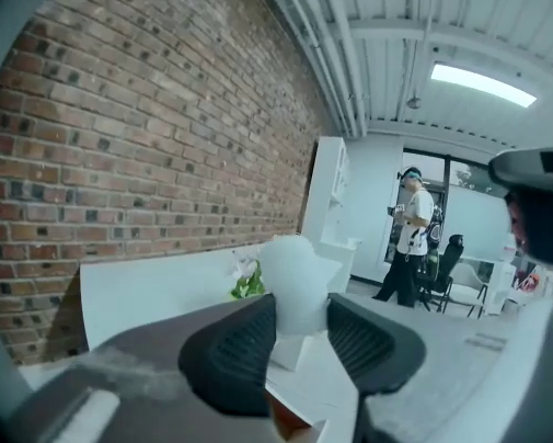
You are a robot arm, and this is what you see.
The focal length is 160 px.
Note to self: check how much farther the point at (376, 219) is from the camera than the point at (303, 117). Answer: Approximately 1.05 meters
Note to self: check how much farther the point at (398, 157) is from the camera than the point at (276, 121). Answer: Approximately 1.18 meters
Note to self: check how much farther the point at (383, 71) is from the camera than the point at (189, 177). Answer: Approximately 0.61 meters
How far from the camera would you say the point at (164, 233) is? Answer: Approximately 0.65 meters
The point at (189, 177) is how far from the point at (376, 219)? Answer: Approximately 2.71 meters
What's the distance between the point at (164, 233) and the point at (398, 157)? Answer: Approximately 3.24 meters
